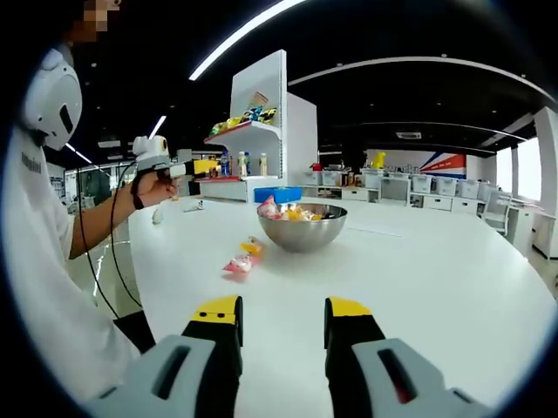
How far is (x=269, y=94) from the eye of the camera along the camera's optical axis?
1312 millimetres

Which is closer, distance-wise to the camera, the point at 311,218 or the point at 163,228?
the point at 311,218

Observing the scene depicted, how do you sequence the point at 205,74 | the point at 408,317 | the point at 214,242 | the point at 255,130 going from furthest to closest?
the point at 205,74, the point at 255,130, the point at 214,242, the point at 408,317

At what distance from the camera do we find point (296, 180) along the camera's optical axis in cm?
331.9

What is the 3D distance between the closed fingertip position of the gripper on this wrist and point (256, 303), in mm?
134

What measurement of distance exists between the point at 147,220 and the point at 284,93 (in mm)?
1319

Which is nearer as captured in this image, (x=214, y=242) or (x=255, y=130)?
(x=214, y=242)

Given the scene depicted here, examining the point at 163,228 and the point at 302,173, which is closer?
the point at 163,228

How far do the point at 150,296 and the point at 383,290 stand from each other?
0.363m

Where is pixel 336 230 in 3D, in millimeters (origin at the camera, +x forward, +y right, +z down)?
(350, 97, 40)

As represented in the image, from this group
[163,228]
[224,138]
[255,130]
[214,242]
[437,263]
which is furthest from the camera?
[224,138]

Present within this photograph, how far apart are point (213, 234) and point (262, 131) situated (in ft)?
3.062

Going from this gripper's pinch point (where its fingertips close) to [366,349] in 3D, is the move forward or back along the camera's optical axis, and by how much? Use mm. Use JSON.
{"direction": "back", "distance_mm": 77}

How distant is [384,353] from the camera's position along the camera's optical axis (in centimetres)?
4.7

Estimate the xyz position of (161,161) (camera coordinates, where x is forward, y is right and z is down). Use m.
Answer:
(0.311, -0.264, -0.102)

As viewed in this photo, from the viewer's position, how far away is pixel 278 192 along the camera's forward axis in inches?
42.24

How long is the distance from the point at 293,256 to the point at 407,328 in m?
0.272

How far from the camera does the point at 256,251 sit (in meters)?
0.372

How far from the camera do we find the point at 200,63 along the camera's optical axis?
5.617ft

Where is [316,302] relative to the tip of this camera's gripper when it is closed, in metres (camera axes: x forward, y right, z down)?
(0.100, 0.029, 0.072)

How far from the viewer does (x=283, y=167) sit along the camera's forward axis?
1.368 metres

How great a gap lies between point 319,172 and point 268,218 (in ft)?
8.795

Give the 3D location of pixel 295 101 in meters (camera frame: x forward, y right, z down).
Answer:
(3.105, 0.148, -2.094)

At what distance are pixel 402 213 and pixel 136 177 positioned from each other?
100.7cm

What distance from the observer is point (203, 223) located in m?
0.659

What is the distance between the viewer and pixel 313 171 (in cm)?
296.2

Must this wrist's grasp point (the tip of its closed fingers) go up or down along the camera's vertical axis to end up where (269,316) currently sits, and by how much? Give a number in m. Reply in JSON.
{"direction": "down", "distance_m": 0.078}
